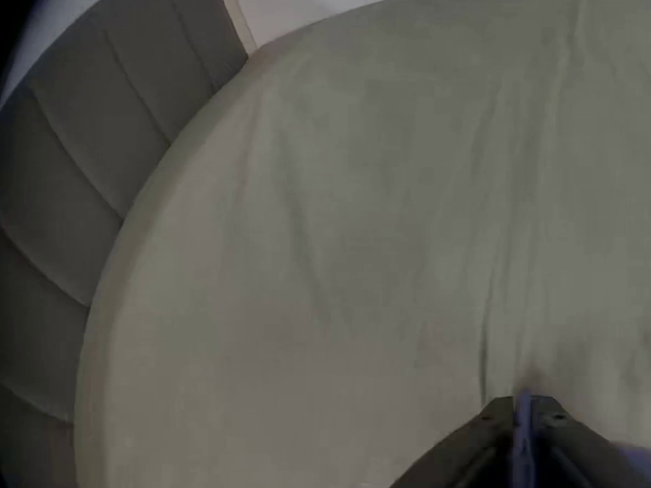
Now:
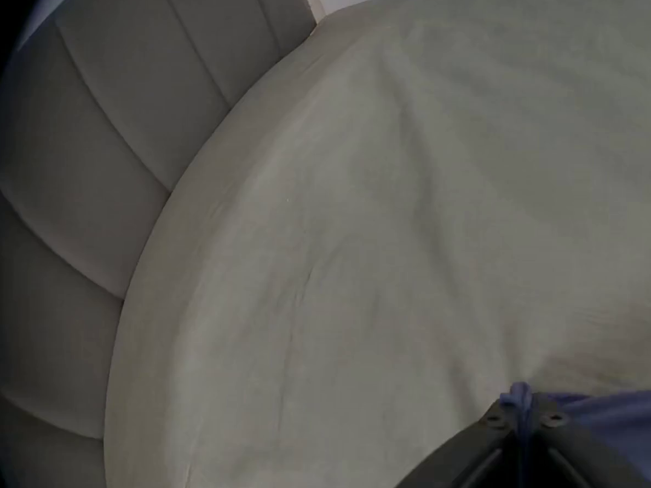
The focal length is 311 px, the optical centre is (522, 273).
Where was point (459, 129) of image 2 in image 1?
[277, 146]
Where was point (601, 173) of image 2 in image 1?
[344, 158]
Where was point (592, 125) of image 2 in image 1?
[362, 121]
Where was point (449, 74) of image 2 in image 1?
[295, 101]
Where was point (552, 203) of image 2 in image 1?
[301, 189]
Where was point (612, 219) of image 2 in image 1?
[333, 192]
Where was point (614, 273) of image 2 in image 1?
[315, 234]
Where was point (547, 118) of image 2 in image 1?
[333, 123]
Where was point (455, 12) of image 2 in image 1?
[335, 41]
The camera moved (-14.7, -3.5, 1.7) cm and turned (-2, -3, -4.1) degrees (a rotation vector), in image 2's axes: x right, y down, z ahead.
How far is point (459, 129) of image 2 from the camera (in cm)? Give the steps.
In image 1: (277, 146)
Lens distortion: too large to triangulate
Estimated depth ≈ 18.3 cm
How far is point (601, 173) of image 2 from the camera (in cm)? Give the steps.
In image 1: (344, 158)
Lens distortion: too large to triangulate
Estimated depth ≈ 16.3 cm
